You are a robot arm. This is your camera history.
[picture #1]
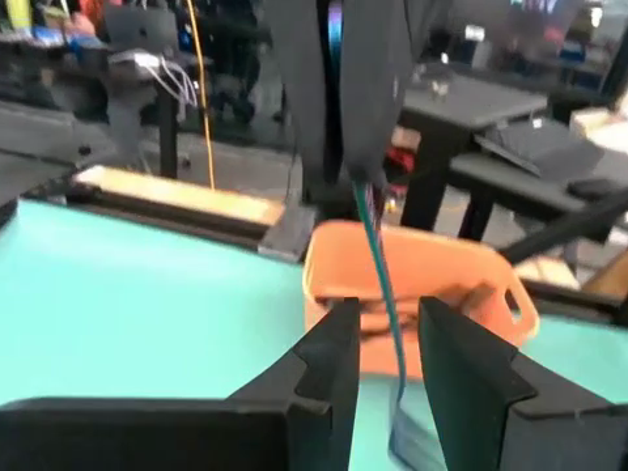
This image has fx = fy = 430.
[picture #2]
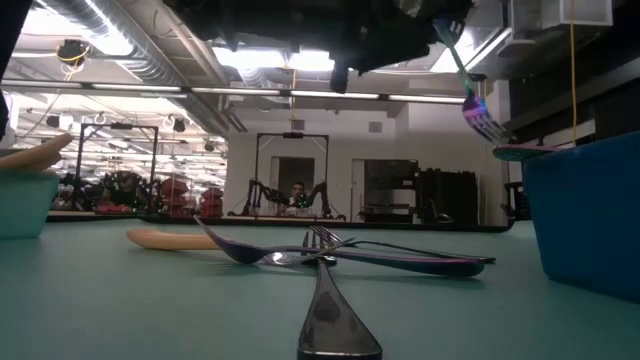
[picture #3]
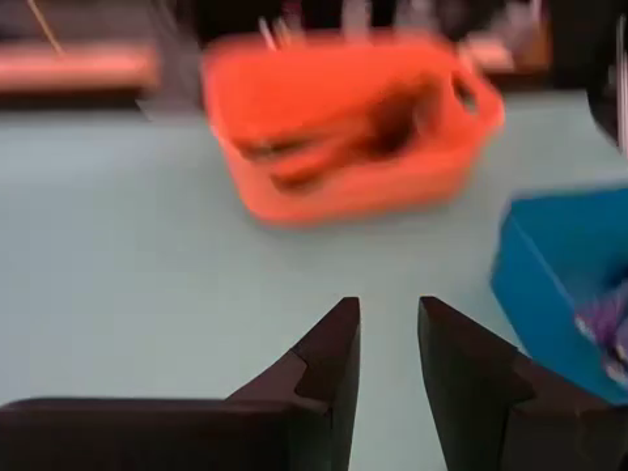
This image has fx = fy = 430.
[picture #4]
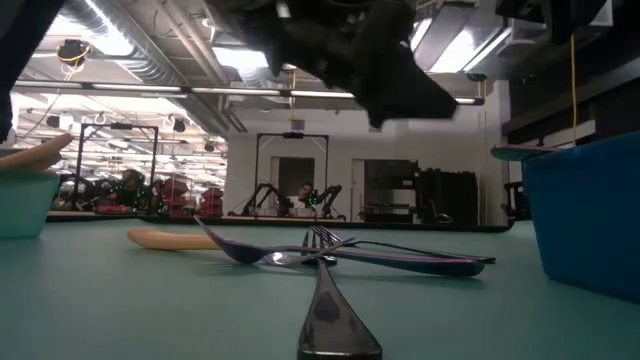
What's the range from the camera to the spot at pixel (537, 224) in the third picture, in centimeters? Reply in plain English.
The camera's distance to the spot at pixel (537, 224) in the third picture comes out to 26.5cm.

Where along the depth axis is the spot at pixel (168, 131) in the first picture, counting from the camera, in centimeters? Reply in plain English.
From the lens, the spot at pixel (168, 131) in the first picture is about 207.4cm away.

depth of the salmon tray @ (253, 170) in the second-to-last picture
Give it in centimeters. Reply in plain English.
Seen from the camera, the salmon tray @ (253, 170) in the second-to-last picture lies at a depth of 27.2cm.

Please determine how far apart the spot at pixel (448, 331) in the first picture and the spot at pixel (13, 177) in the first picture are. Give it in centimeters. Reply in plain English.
The direct distance between the spot at pixel (448, 331) in the first picture and the spot at pixel (13, 177) in the first picture works out to 287.3cm.

